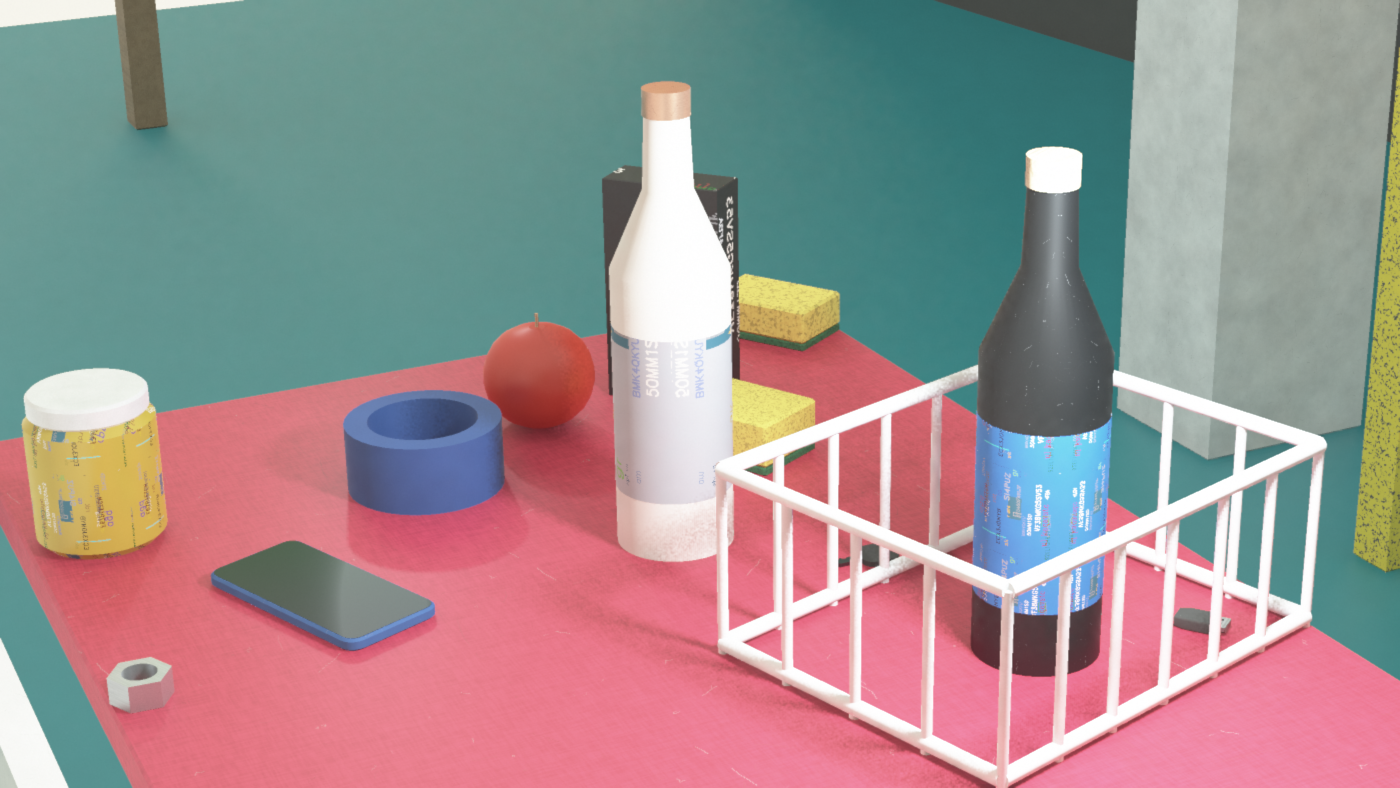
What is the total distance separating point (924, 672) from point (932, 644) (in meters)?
0.017

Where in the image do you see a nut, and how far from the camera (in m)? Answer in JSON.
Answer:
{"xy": [140, 685], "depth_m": 1.358}

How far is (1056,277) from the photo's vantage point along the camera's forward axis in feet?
4.321

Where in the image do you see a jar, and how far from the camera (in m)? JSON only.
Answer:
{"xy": [94, 463], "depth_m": 1.524}

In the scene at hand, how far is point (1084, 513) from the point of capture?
1352mm

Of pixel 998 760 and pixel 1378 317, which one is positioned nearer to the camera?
pixel 998 760

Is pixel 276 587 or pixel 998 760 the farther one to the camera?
pixel 276 587

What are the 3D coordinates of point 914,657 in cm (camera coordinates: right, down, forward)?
(12.6, 15.5, 140.9)

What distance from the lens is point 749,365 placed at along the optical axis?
1861 millimetres

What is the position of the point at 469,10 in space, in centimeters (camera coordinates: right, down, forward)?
(-56.3, -93.7, 586.3)

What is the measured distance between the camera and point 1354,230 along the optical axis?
3178 mm

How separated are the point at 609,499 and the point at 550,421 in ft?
0.389

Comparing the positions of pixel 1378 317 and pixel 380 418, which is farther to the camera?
pixel 1378 317

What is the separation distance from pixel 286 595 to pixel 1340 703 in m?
0.631

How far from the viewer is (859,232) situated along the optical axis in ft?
13.641

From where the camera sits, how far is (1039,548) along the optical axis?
4.442 ft

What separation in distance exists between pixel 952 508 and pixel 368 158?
10.476 feet

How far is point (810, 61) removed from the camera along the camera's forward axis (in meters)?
5.319

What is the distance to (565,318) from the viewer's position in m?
3.772
